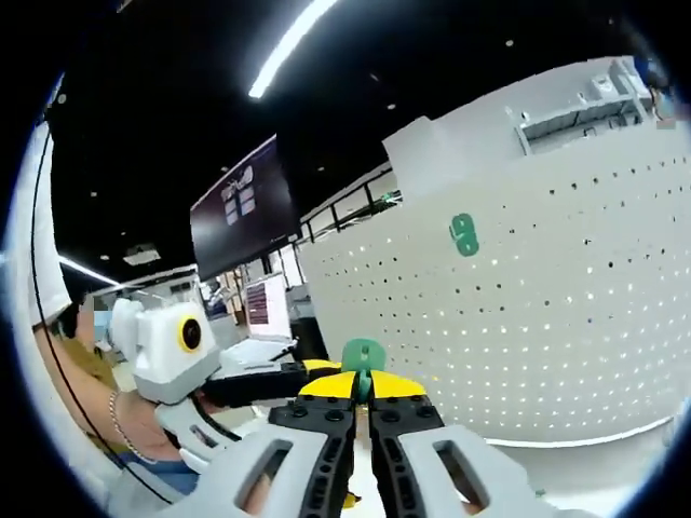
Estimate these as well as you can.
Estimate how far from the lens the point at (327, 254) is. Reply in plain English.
The distance from the camera to the point at (327, 254) is 40cm.
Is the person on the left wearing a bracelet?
Yes, on the wrist.
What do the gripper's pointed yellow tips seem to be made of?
They seem to be made of plastic or rubber.
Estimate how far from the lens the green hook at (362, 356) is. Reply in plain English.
The green hook at (362, 356) lies at roughly 12cm from the camera.
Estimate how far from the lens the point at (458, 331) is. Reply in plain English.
Along the camera's viewing axis, the point at (458, 331) is 25cm out.
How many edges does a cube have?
Twelve edges.
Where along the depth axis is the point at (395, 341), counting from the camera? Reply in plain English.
The estimated depth of the point at (395, 341) from the camera is 33cm.
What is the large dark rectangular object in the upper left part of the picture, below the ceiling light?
It is a large display screen.
